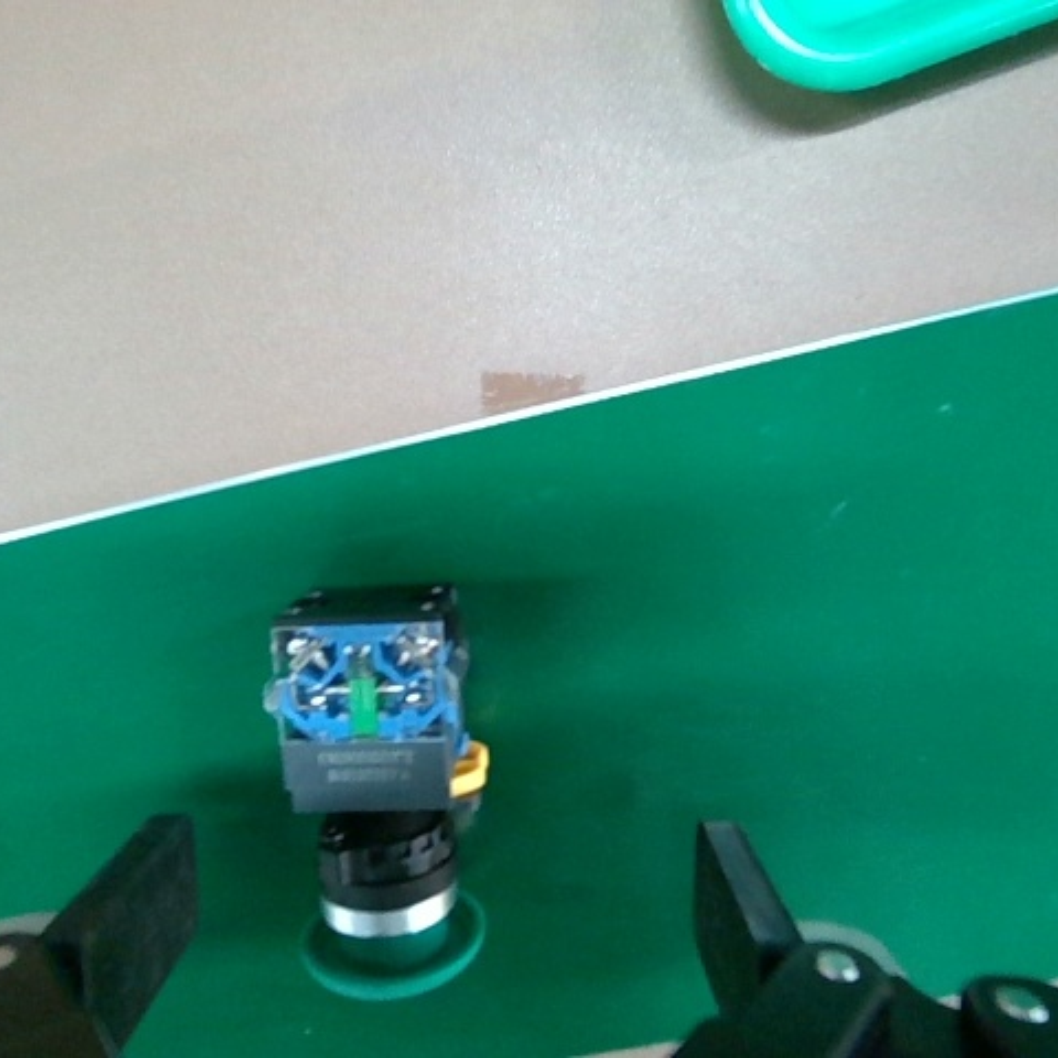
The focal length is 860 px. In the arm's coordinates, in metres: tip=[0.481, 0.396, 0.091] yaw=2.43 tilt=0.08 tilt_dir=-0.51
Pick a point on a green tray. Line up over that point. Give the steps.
Green tray: at (834, 45)
Going straight down, the gripper lands at: (452, 843)
Error right in the image: about 0.087 m
Error up in the image: about 0.170 m
Image right, in the arm's axes = (cos(yaw), sin(yaw)) = (cos(2.43), sin(2.43)) = (-0.757, 0.653)
Image up, in the arm's axes = (-sin(yaw), cos(yaw)) = (-0.653, -0.757)
Move = error right * image right + error up * image up = 0.087 * (-0.757, 0.653) + 0.170 * (-0.653, -0.757) = (-0.177, -0.072) m
New position = tip + move = (0.481, 0.396) + (-0.177, -0.072) = (0.304, 0.324) m
Distance to move = sqrt((-0.177)^2 + (-0.072)^2) = 0.191 m
Already lined up (within 0.02 m)? 0.191 >= 0.02, so no
